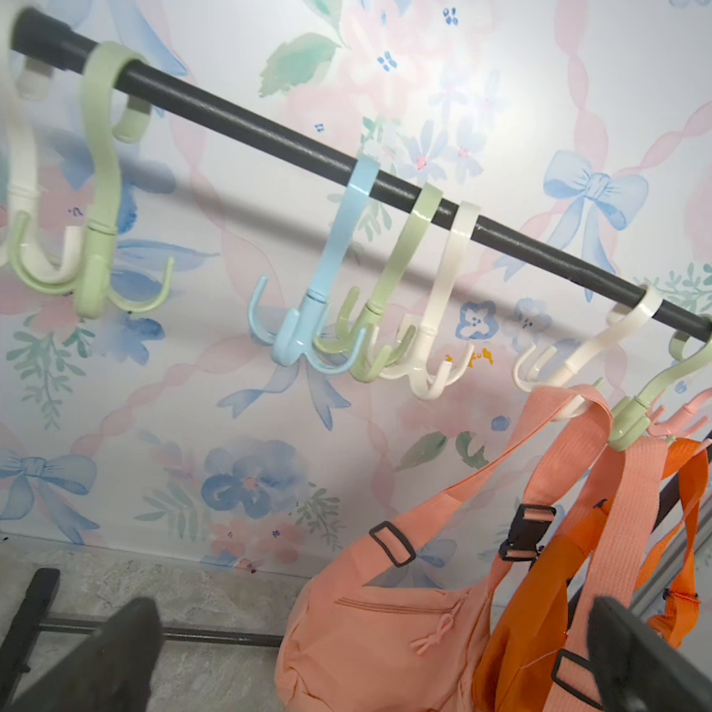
Does the gripper overshoot the pink hook at [694, 408] with its fingertips when it advances 50 cm in its pointing direction? Return a boolean. Answer: true
Quick check: is the end effector to the left of the pink hook at [694, 408]? Return a boolean. Answer: true
Will the fingertips go beyond the green hook at [639, 411] if the gripper is pushed forward 20 cm? Return a boolean. Answer: false
Should the gripper translate right or left in the image frame to decrease separation from the green hook at [639, 411]? Answer: right
